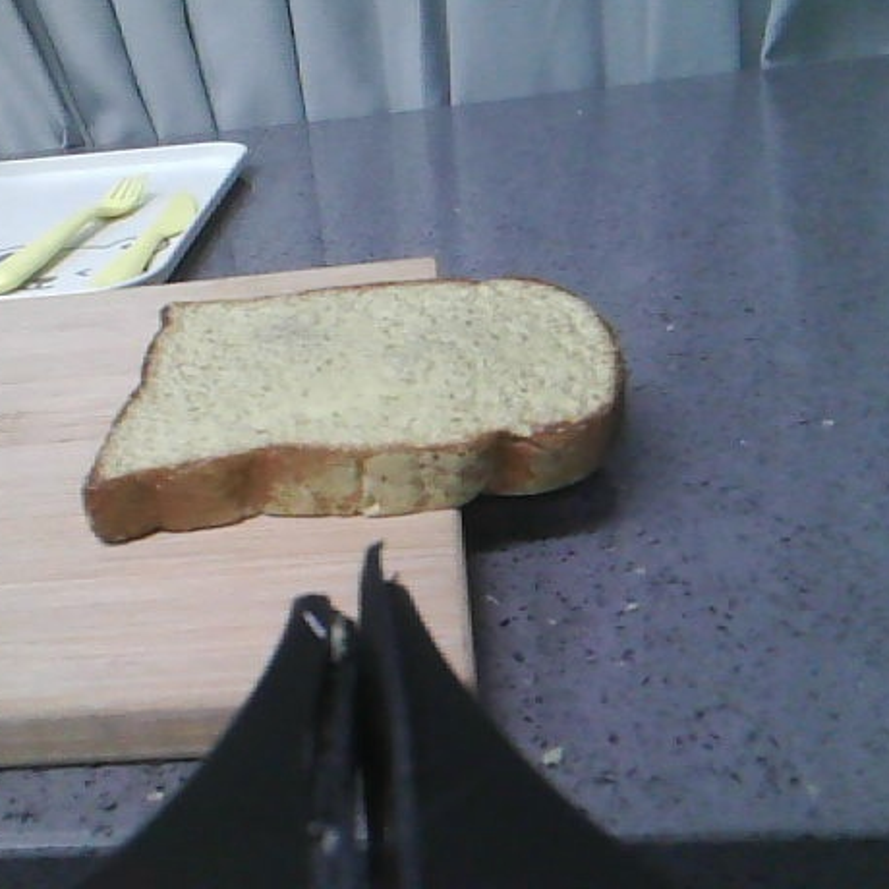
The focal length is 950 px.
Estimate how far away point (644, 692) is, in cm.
20.1
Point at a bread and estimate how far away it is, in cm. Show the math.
Location: (422, 395)
Endpoints: (113, 425), (623, 375)
Apparent span = sqrt((623 - 113)^2 + (425 - 375)^2) = 512 px
Actual span ≈ 13.8 cm
Depth = focal length * actual span / apparent span = 950 * 13.8 / 512 = 25.6 cm
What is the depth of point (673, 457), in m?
0.275
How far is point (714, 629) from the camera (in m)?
0.214
